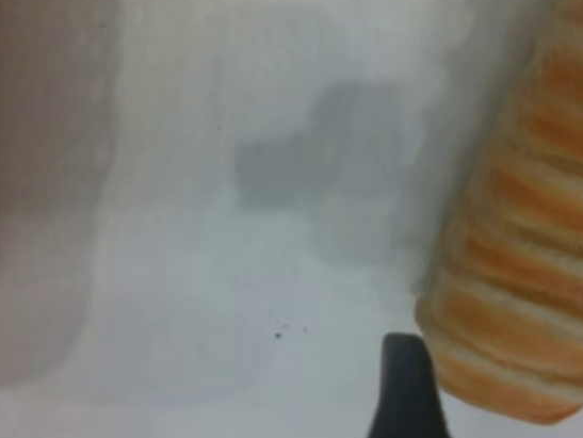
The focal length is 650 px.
distance camera to the bread near (543, 237) ... 0.16 m
far object pixel (393, 21) vs pixel (88, 365) ... pixel (88, 365)
estimated depth of pixel (462, 181) ... 0.19 m
sensor-to-pixel (57, 35) distance ... 0.18 m
